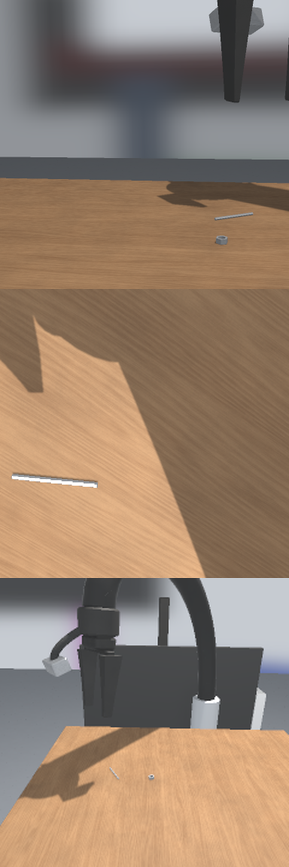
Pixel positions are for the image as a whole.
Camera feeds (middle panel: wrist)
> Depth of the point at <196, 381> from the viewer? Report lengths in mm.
Around 201 millimetres
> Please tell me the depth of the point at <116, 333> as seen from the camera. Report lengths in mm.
Around 197 millimetres
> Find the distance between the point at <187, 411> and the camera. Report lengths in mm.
Around 204 millimetres
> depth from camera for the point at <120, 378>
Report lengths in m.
Around 0.202 metres
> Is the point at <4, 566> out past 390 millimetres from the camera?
No
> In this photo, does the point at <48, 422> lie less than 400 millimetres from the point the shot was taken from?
Yes
